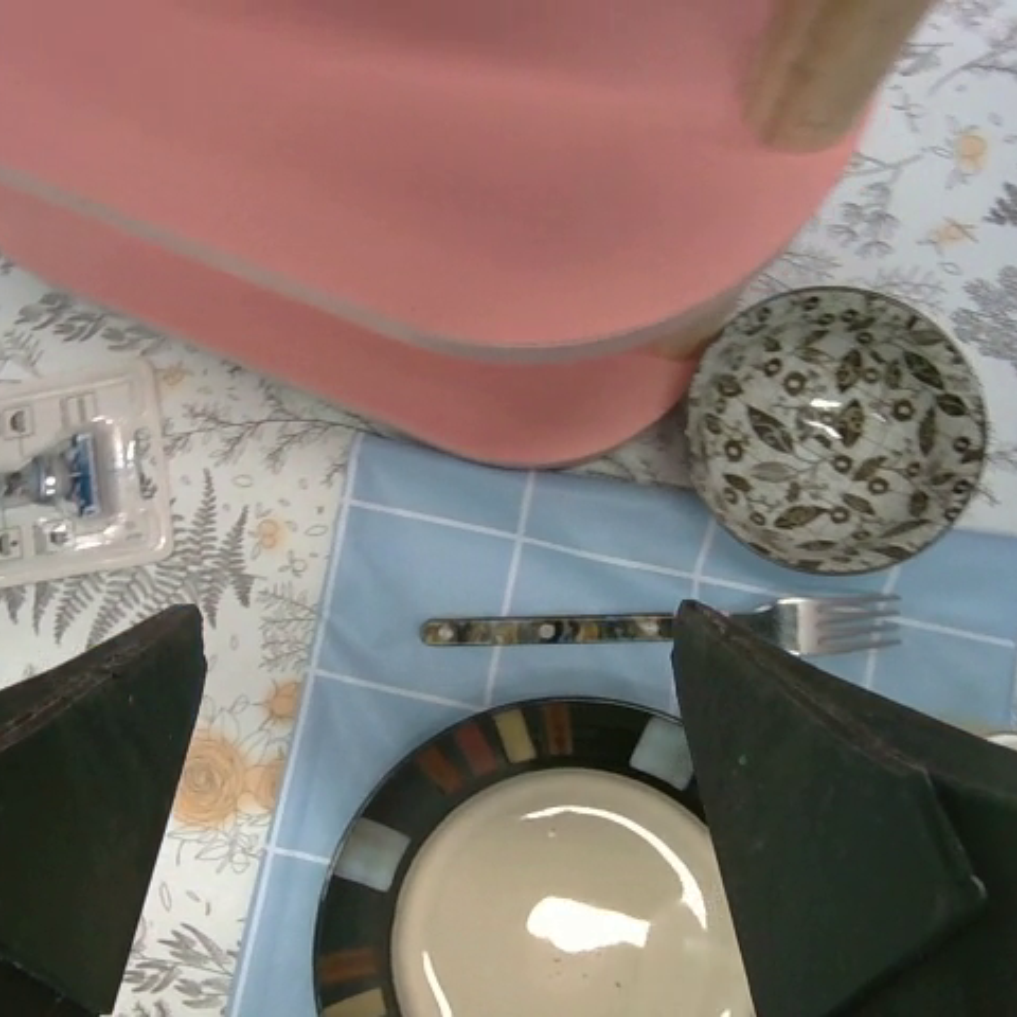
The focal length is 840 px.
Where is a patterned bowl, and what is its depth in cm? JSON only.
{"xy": [837, 412], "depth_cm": 37.2}
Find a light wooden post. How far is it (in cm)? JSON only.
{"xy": [829, 51], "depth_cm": 16.7}
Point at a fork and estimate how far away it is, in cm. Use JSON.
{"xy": [810, 626], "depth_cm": 36.2}
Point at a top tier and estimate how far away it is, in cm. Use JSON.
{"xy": [532, 179], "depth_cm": 21.0}
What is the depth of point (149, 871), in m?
0.123
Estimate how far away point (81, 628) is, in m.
0.411
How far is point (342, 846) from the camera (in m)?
0.357
